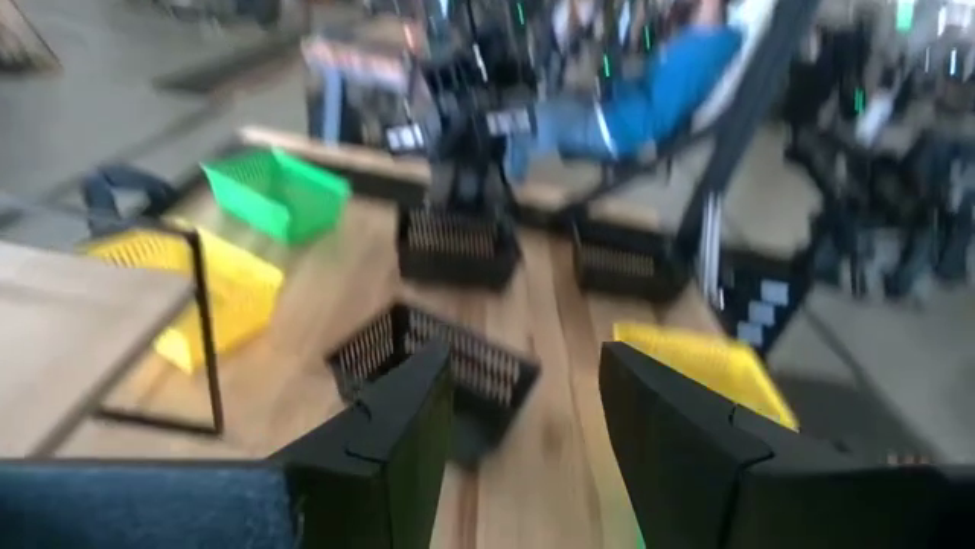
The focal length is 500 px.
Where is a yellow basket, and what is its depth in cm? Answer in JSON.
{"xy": [719, 363], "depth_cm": 53.0}
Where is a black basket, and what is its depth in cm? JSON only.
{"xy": [495, 375], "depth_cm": 46.3}
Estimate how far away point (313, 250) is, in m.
0.62
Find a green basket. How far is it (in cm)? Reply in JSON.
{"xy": [285, 214], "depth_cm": 59.7}
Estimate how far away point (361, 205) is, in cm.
75.6
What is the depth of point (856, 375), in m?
2.20
